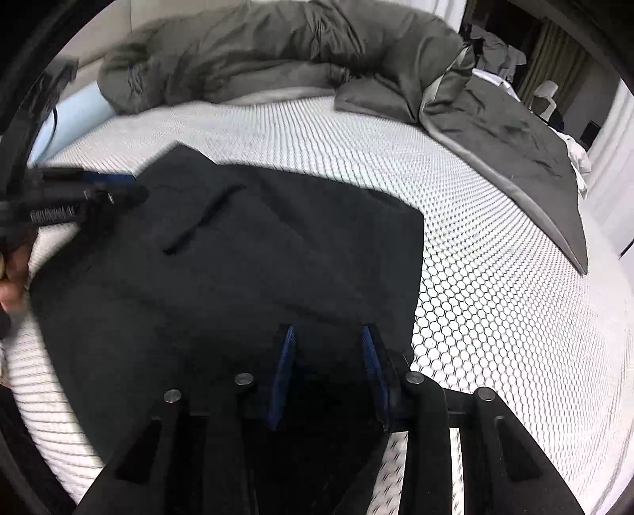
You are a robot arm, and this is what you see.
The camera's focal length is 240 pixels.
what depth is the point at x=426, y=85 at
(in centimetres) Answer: 41.4 centimetres
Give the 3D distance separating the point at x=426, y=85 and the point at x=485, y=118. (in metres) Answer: 0.182 metres
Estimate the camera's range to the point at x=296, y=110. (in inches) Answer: 16.4 inches
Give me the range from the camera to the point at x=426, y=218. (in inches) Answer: 9.9 inches
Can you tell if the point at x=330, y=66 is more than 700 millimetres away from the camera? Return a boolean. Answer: false
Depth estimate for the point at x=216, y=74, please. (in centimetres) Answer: 38.9 centimetres
